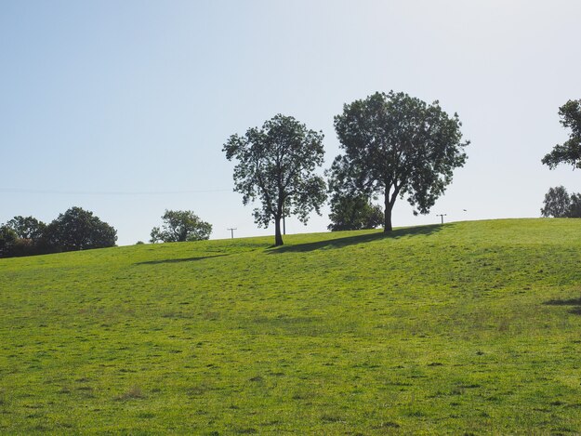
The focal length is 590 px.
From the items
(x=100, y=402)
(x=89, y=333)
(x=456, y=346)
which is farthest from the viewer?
(x=89, y=333)

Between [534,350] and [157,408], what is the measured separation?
45.1ft

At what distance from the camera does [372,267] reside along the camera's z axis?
2058 inches

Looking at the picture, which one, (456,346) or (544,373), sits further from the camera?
(456,346)

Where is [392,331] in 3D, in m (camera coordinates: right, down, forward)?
(4.98, 5.52, 28.70)

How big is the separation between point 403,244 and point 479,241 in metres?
7.96

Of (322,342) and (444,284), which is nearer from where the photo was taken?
(322,342)

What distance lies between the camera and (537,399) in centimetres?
1510

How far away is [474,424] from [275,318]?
21.9 m

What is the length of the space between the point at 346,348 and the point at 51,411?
12.5 metres

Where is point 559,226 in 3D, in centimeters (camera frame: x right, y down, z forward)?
(3324, 104, 7291)

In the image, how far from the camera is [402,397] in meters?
16.2

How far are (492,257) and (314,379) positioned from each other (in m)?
36.3

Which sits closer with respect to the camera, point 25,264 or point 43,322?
point 43,322

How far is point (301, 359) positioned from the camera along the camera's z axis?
2314 centimetres

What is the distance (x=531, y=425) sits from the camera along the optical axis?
513 inches

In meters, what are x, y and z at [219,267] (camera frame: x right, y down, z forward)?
(-7.16, 5.00, 59.76)

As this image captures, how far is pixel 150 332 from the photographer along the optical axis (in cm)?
3161

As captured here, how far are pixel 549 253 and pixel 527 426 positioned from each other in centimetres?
4220

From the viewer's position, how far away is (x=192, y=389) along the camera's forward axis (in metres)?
18.7

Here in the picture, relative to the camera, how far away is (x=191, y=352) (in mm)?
25659

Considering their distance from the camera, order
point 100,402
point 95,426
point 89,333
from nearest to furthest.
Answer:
point 95,426
point 100,402
point 89,333

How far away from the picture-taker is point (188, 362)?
23581mm
